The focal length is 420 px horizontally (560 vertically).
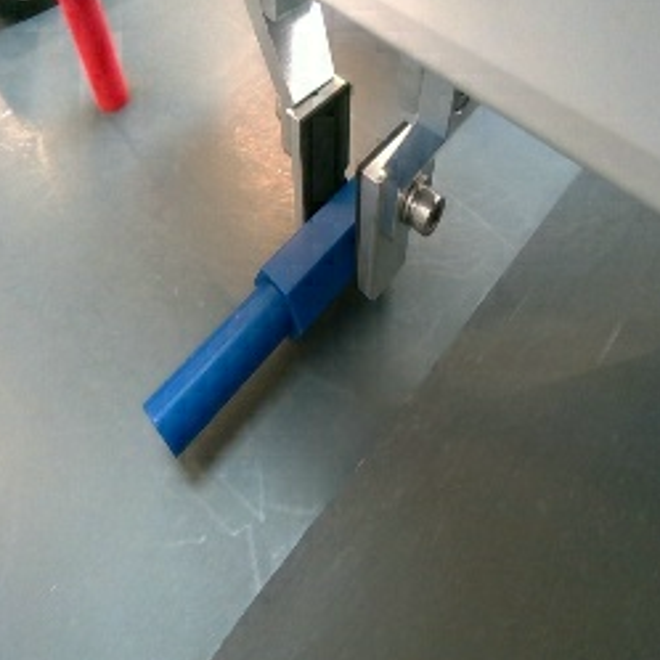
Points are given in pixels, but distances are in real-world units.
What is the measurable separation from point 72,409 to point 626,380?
0.154 meters

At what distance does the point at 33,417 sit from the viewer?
0.133m

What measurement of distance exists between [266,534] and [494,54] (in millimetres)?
104

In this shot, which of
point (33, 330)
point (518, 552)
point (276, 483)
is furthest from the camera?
point (33, 330)

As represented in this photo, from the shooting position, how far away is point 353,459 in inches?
5.08

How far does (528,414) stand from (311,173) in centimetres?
9.2

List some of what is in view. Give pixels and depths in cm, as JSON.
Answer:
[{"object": "blue peg", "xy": [247, 361], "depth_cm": 13.4}]

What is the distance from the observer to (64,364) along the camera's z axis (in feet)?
0.464

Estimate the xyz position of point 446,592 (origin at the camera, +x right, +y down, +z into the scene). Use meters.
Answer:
(0.021, 0.036, 0.075)

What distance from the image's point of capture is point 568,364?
96 mm

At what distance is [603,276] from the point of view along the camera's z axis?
11.2 cm

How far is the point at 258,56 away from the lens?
0.220 m

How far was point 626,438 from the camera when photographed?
0.074 metres

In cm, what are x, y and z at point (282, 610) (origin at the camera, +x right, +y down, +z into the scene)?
(-1.1, 4.9, 9.6)

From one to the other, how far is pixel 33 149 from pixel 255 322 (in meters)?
0.139

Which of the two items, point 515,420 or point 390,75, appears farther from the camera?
point 390,75

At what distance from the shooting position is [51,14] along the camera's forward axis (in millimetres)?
237

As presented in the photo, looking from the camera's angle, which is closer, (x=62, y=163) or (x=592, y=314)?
(x=592, y=314)
